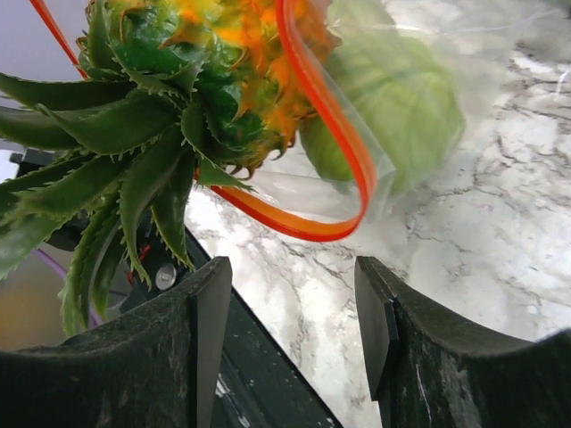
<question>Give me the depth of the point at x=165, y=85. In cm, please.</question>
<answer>13.8 centimetres.</answer>
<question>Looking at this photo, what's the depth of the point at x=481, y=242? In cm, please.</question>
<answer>27.0 centimetres.</answer>
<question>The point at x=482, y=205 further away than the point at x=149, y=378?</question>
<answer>Yes.</answer>
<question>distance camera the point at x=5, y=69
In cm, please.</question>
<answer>55.9 centimetres.</answer>
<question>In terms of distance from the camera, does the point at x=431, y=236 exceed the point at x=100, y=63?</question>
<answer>Yes.</answer>
